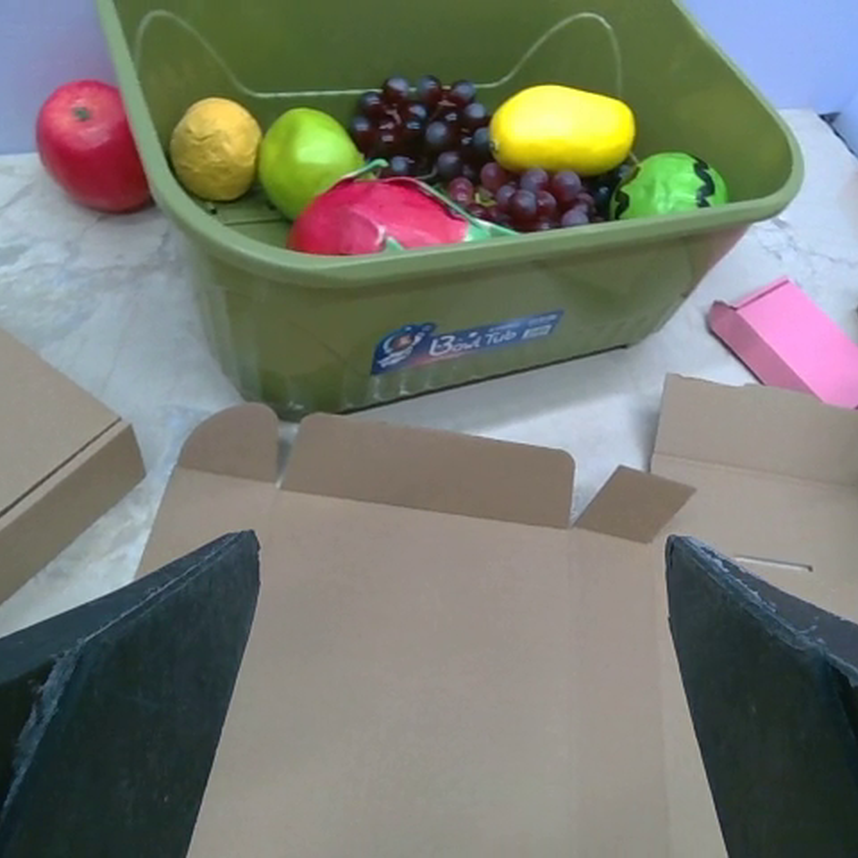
Which is the farther of the red dragon fruit at pixel (365,215) and the yellow mango-shaped fruit at pixel (551,126) from the gripper's fingertips?

yellow mango-shaped fruit

Would the green apple at pixel (310,152) need to move right or left in this photo to end up aligned with the gripper?

right

The red apple at pixel (86,147) to the right of fingertips?

No

